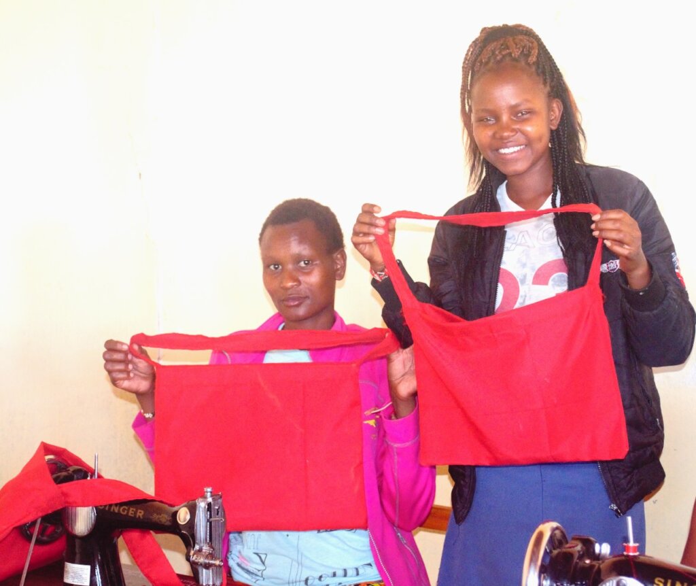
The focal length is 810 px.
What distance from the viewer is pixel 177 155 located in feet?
10.6

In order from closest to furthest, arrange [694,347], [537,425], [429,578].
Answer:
[537,425] < [694,347] < [429,578]

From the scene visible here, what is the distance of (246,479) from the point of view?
2.09 m

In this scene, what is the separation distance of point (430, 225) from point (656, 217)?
0.95m

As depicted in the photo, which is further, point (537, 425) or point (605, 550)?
point (537, 425)

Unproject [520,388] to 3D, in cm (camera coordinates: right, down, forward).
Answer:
(40, 22, 189)

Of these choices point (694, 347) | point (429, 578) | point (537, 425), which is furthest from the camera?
point (429, 578)

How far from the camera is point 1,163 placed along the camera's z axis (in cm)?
296

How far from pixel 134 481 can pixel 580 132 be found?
216 centimetres

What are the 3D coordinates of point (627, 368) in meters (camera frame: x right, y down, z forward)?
(0.65, 0.18, 1.89)

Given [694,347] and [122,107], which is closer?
[694,347]

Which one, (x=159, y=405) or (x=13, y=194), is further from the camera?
(x=13, y=194)

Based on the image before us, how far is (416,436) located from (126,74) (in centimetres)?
201

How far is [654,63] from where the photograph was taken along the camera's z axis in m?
2.36

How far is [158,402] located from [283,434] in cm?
36

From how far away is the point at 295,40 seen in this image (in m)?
2.99

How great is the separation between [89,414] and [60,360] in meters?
0.24

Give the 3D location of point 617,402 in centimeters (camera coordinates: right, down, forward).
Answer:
(60, 24, 179)

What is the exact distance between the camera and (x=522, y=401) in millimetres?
1887

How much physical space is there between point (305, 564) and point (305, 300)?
0.73 m

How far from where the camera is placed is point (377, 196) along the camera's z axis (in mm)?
2832

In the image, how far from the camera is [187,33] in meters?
3.22

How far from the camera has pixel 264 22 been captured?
10.0ft
